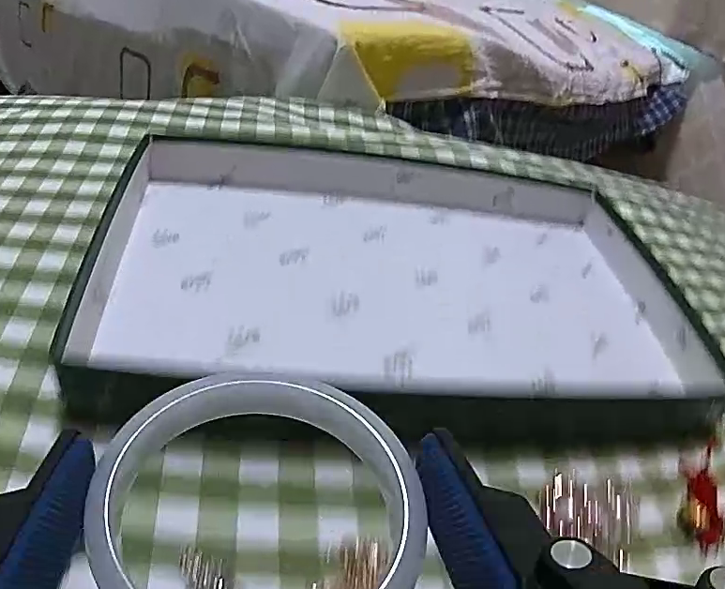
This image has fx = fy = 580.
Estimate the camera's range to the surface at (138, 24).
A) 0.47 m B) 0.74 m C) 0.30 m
B)
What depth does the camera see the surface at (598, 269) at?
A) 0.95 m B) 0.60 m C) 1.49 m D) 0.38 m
D)
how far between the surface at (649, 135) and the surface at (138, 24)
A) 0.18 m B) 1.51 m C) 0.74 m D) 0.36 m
B)
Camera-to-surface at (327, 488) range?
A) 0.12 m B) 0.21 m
B)
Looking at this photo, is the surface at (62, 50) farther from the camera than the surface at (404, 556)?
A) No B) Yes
B)
